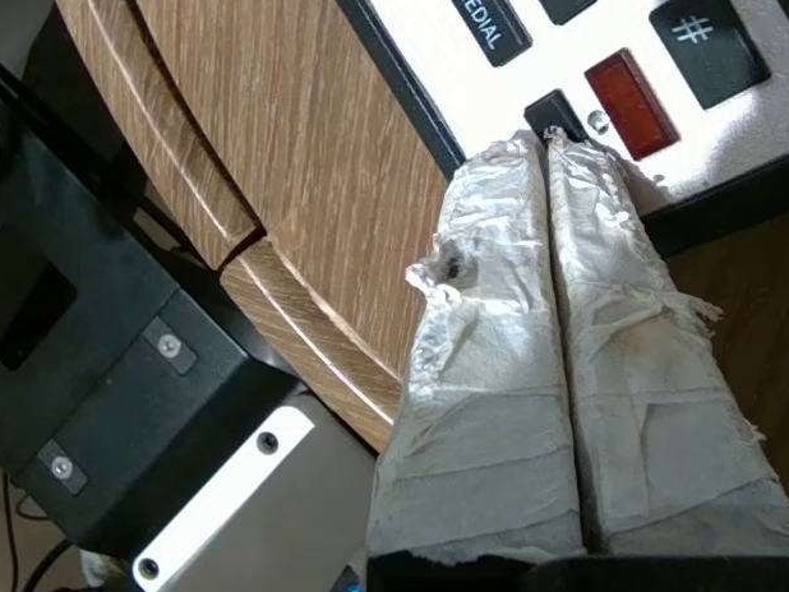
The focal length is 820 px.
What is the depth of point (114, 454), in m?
0.410
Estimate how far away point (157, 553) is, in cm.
40.2
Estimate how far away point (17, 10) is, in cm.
54.8
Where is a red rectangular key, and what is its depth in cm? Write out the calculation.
Pixel: (630, 105)
Edges: (605, 60), (657, 150)
Apparent size = √((657 − 605)² + (150 − 60)²) = 104 px
True size ≈ 1.5 cm
Depth = focal length × true size ÷ apparent size = 820 × 1.5 ÷ 104 = 11.8 cm
